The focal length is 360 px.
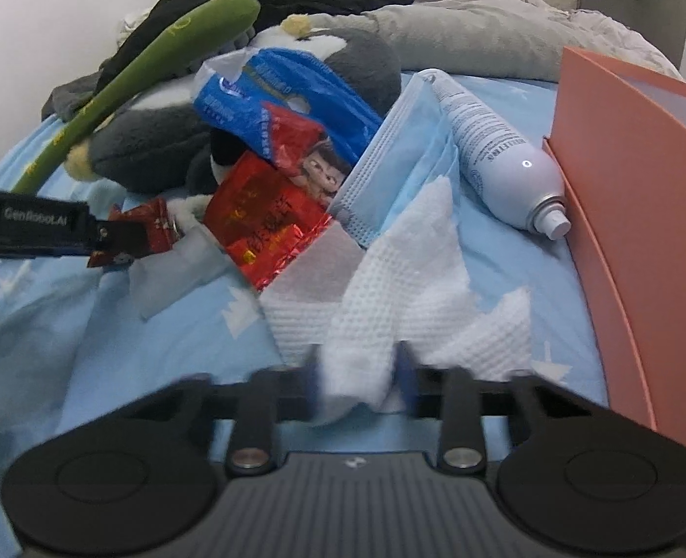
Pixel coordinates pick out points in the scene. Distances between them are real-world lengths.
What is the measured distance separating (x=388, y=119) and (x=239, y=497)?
21.6cm

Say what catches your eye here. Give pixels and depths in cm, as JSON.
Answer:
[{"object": "white waffle-weave paper towel", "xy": [400, 300], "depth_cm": 15.1}, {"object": "pink box", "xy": [645, 208], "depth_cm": 12.0}]

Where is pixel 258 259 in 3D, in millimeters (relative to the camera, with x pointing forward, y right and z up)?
(198, -47, 11)

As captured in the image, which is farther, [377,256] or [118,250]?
[118,250]

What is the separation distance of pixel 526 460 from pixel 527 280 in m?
0.167

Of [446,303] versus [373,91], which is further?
[373,91]

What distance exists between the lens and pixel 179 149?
0.257m

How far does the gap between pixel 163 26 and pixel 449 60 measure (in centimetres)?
42.5

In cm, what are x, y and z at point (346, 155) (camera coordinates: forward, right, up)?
(21.1, 0.2, 7.5)

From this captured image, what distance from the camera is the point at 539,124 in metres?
0.331

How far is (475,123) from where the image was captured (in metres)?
0.245

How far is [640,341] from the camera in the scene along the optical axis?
0.389 feet

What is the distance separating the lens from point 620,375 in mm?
129

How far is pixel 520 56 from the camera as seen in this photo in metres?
0.404

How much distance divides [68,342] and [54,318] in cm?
3.6

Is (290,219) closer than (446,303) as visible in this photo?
No

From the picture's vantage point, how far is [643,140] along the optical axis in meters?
0.117

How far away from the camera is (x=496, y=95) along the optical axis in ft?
1.291
